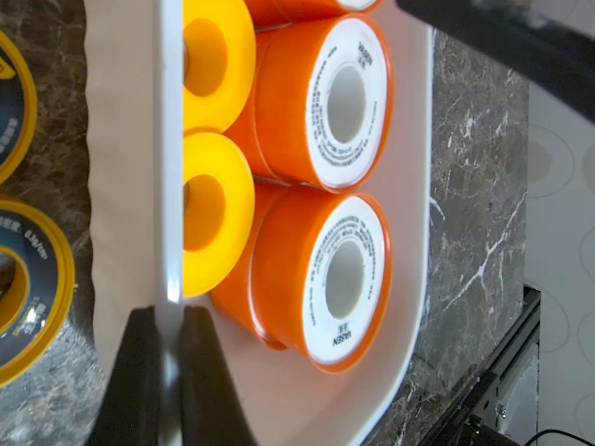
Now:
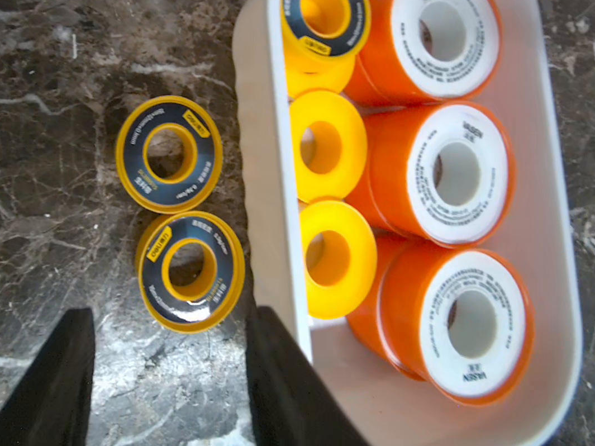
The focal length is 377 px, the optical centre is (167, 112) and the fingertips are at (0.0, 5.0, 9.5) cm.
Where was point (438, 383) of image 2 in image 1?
[312, 354]
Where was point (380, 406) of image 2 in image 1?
[248, 390]
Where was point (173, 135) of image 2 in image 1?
out of view
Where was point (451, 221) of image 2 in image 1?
[337, 161]
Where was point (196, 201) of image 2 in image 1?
out of view
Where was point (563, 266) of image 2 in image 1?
[421, 208]
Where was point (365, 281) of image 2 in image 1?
[240, 239]
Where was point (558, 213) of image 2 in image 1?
[424, 153]
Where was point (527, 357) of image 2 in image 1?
[383, 306]
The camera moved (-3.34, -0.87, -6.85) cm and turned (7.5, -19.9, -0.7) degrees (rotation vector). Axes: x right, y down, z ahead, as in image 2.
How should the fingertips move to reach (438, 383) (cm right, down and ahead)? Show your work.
Match in image 1: (312, 354)
Lens distortion: small
Corrected for the turn = (312, 354) rotated by (-7.5, 19.9, 0.7) degrees = (522, 511)
Parallax in y = 511 − 383 = 128 px
Pixels from centre = 511 − 112 = 399 px
Depth = (focal length × move down − pixels from centre × move ahead) / parallax = (377 × (-0.87) − 399 × (-6.85)) / 128 = (-327.99 − (-2733.15)) / 128 = 2405.16 / 128 = 18.8 cm
Right of the camera ≈ 13.6 cm
Down from the camera ≈ 12.7 cm
Offset = (right, down, depth) − fingertips = (13.6, 12.7, 18.8) − (0.0, 5.0, 9.5) = (13.6, 7.7, 9.3) cm
Would the fingertips close on that exact spot? no
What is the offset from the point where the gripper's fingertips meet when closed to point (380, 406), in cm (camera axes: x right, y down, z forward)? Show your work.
Match in image 1: (248, 390)
Lens distortion: small
Corrected for the turn = (248, 390) rotated by (-7.5, 19.9, 0.7) degrees = (421, 535)
Parallax in y = 535 − 406 = 129 px
Pixels from centre = 535 − 112 = 423 px
Depth = (focal length × move down − pixels from centre × move ahead) / parallax = (377 × (-0.87) − 423 × (-6.85)) / 129 = (-327.99 − (-2897.55)) / 129 = 2569.56 / 129 = 19.9 cm
Right of the camera ≈ 11.3 cm
Down from the camera ≈ 14.6 cm
Offset = (right, down, depth) − fingertips = (11.3, 14.6, 19.9) − (0.0, 5.0, 9.5) = (11.3, 9.6, 10.4) cm
Would the fingertips close on that exact spot? no
